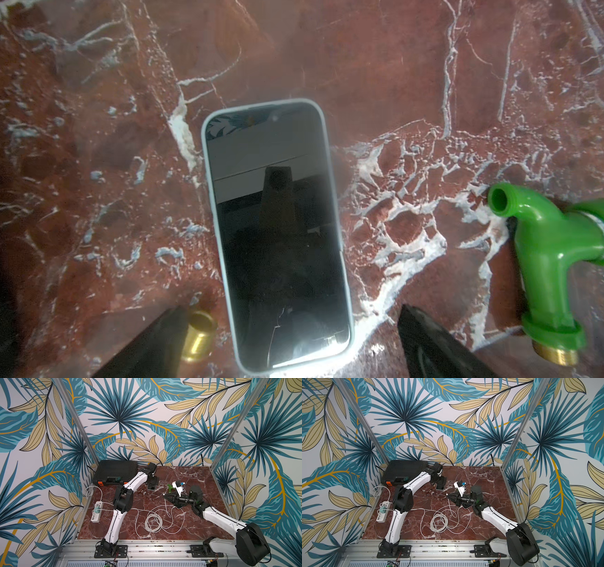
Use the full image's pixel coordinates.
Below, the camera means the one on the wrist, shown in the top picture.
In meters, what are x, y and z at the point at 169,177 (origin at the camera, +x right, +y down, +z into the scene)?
(-0.083, -0.007, 0.142)

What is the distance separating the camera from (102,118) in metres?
0.14

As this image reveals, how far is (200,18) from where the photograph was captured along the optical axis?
0.469 ft

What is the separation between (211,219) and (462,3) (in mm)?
220

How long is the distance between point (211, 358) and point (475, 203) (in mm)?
200

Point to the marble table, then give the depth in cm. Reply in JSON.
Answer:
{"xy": [392, 48], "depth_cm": 15.9}

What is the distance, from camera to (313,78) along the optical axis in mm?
152

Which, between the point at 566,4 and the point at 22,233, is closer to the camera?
the point at 22,233

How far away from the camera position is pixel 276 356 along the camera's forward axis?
5.71 inches

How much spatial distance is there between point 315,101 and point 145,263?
0.472 feet

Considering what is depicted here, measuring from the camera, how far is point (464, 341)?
0.17m

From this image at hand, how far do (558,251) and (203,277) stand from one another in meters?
0.22

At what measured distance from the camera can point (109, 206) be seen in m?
0.14

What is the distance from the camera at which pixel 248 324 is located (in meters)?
0.14

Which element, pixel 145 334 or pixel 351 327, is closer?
pixel 145 334

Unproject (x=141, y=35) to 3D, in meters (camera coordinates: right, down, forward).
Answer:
(-0.100, -0.089, 0.139)

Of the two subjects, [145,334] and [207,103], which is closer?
[145,334]

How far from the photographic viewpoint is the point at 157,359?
7.6 cm
